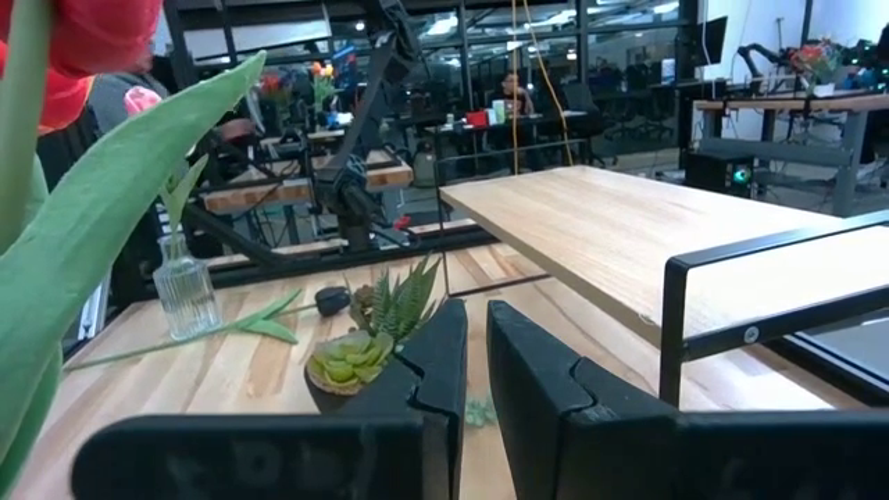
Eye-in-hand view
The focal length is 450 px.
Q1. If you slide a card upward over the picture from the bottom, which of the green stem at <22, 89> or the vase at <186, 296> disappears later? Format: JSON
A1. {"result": "the green stem"}

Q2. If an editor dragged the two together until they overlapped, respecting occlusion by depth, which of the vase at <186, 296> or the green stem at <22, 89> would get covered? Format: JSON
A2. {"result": "the vase"}

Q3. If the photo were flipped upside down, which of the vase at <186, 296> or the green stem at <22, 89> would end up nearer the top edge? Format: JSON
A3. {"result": "the vase"}

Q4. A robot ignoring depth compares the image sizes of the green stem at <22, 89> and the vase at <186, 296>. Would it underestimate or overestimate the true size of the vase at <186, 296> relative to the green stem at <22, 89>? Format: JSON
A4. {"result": "underestimate"}

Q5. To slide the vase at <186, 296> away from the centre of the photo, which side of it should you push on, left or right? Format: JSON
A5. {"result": "right"}

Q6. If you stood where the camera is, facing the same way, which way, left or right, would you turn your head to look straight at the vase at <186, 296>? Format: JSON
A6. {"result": "left"}

